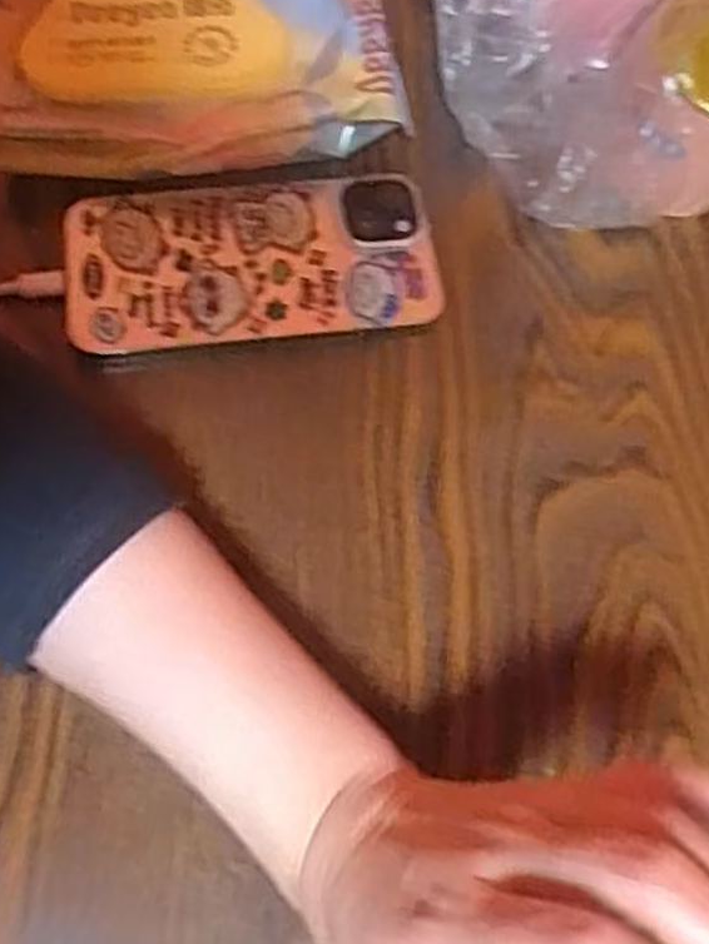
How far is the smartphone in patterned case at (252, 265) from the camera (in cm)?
40.9
